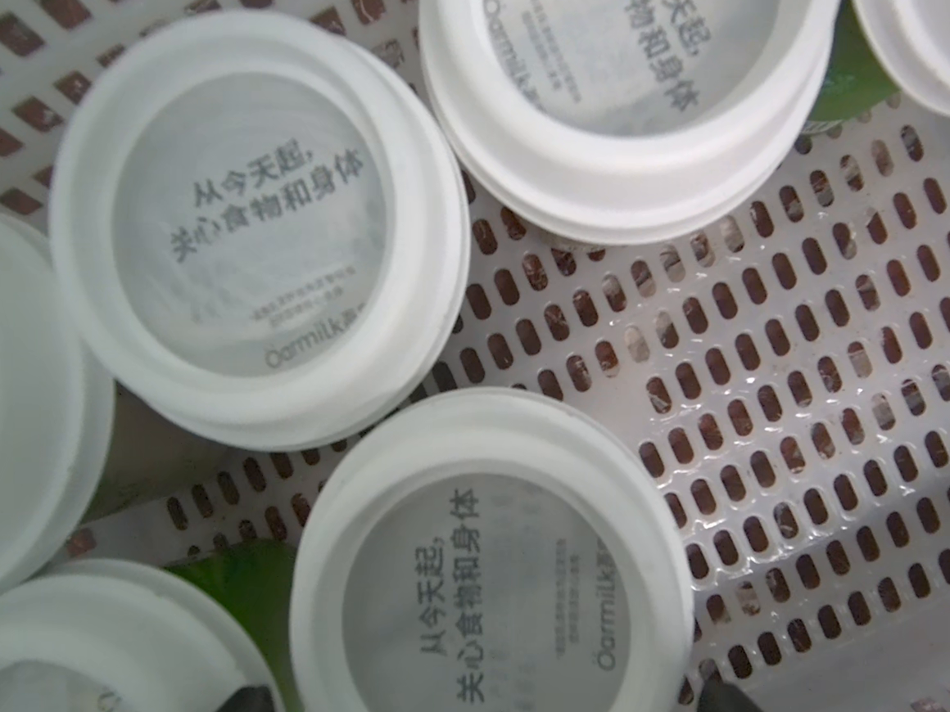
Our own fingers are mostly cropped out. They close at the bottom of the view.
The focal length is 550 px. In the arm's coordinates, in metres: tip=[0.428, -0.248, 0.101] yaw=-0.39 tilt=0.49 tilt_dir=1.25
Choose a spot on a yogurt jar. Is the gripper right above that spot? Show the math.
Yogurt jar: at (493, 597)
Spot straight below the gripper: (484, 707)
Gap right in the picture ≈ 0.002 m
Gap up in the picture ≈ 0.017 m
Picture right, in the arm's axes = (cos(yaw), sin(yaw)) = (cos(-0.39), sin(-0.39)) = (0.925, -0.380)
Picture up, in the arm's axes = (-sin(yaw), cos(yaw)) = (0.380, 0.925)
Move = gap right × picture right + gap up × picture up = 0.002 × (0.925, -0.380) + 0.017 × (0.380, 0.925) = (0.008, 0.015) m
Target = tip + move = (0.428, -0.248) + (0.008, 0.015) = (0.436, -0.233) m
Length of the move = √(0.008² + 0.015²) = 0.017 m
Lined up (within 0.02 m)? 0.017 < 0.02, so yes
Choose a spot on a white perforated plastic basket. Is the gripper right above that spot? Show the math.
White perforated plastic basket: at (929, 383)
Spot straight below the gripper: (484, 707)
Gap right in the picture ≈ 0.129 m
Gap up in the picture ≈ 0.054 m
Picture right, in the arm's axes = (cos(yaw), sin(yaw)) = (cos(-0.39), sin(-0.39)) = (0.925, -0.380)
Picture up, in the arm's axes = (-sin(yaw), cos(yaw)) = (0.380, 0.925)
Move = gap right × picture right + gap up × picture up = 0.129 × (0.925, -0.380) + 0.054 × (0.380, 0.925) = (0.140, 0.001) m
Target = tip + move = (0.428, -0.248) + (0.140, 0.001) = (0.568, -0.247) m
Length of the move = √(0.140² + 0.001²) = 0.140 m
Lined up (within 0.02 m)? 0.140 ≥ 0.02, so no
